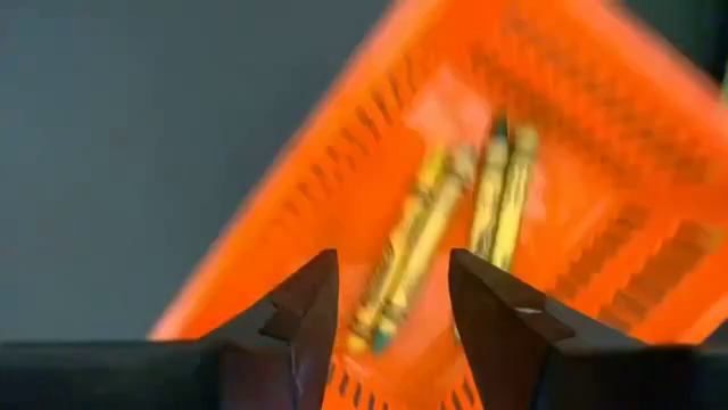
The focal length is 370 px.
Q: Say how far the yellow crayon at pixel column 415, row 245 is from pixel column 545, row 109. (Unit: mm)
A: 68 millimeters
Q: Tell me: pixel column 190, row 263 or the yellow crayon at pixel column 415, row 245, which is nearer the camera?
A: The yellow crayon at pixel column 415, row 245
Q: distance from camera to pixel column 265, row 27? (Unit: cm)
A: 14.6 centimeters
